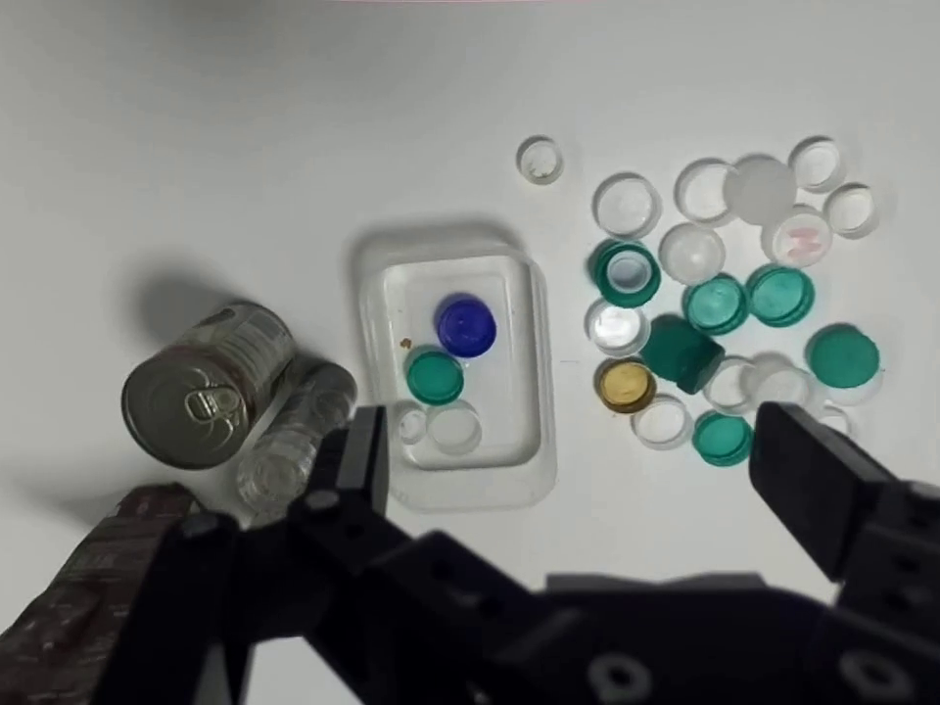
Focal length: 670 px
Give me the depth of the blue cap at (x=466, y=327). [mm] It's about 461 mm away.
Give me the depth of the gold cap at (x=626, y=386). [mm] It's about 473 mm away.
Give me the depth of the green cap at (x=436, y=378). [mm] It's about 472 mm away.
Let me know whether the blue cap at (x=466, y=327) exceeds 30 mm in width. Yep
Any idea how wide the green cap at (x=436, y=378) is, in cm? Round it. That'd be about 4 cm.
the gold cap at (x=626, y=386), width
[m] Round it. 0.04 m
